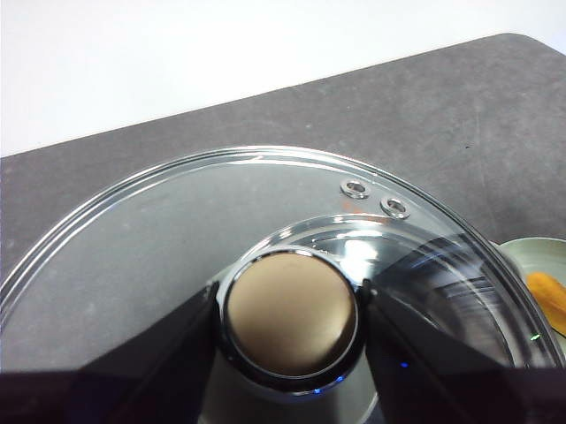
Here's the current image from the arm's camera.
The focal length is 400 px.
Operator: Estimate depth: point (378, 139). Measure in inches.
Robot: Roughly 26.6 inches
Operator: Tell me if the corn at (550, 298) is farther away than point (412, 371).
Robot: Yes
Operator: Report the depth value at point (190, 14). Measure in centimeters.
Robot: Roughly 63.1 centimeters
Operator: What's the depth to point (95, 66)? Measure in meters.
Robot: Roughly 0.624 meters
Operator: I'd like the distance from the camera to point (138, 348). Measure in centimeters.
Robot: Roughly 8.8 centimeters
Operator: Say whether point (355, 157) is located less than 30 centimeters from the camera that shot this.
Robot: No
